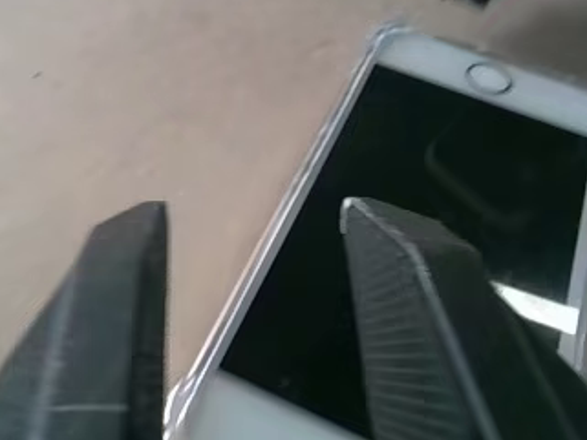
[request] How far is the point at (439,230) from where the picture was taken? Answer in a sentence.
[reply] The estimated depth of the point at (439,230) from the camera is 8.7 cm.
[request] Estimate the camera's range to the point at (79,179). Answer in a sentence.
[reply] The distance from the camera to the point at (79,179) is 16.8 cm.
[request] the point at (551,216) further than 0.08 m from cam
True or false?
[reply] True.
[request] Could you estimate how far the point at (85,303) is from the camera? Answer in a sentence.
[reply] The distance from the camera to the point at (85,303) is 6.9 cm.
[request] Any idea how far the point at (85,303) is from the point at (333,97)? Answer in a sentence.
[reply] A straight line from the point at (85,303) to the point at (333,97) would be 13.4 cm long.
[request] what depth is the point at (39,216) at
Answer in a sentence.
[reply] Measured from the camera, the point at (39,216) is 16.1 cm away.
